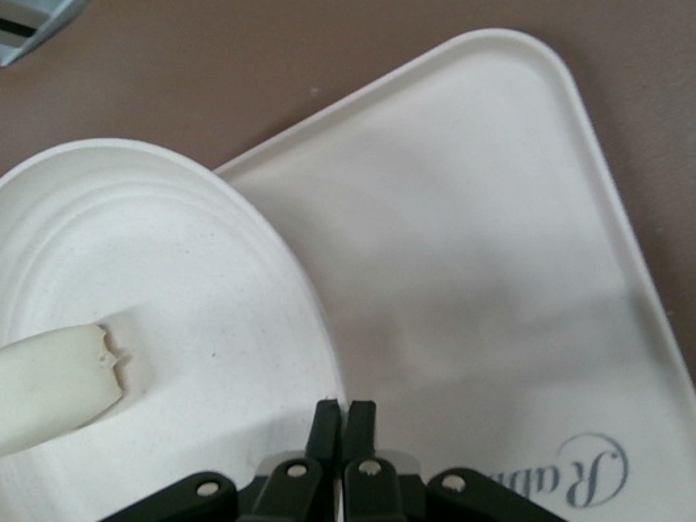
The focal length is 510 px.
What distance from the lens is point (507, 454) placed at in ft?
0.667

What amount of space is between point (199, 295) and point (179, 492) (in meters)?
0.110

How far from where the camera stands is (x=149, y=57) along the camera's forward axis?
0.919 feet

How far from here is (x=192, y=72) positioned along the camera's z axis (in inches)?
10.50

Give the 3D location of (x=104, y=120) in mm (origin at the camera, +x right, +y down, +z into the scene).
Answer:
(-141, -82, 301)

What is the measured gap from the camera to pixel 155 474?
0.230 m

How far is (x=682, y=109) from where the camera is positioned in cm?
16.6

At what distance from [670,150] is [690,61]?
1.20 inches

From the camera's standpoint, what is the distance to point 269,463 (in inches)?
7.98

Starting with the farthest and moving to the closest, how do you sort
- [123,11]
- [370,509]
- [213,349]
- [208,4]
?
[123,11] → [208,4] → [213,349] → [370,509]

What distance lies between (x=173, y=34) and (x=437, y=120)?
0.159 metres

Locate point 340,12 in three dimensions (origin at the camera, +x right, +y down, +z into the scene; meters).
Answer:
(-0.003, -0.111, 0.224)

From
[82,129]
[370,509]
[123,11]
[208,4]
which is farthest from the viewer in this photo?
[82,129]

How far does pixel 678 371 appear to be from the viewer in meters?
0.169

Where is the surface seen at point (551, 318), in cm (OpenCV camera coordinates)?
(7.8, 2.2, 19.0)

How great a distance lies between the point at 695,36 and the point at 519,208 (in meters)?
0.082

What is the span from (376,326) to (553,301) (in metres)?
0.075

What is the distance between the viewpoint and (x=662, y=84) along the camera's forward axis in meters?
0.168

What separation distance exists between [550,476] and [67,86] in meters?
0.335

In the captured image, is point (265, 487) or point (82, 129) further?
point (82, 129)

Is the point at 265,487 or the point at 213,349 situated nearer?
the point at 265,487

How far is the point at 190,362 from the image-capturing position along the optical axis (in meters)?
0.220
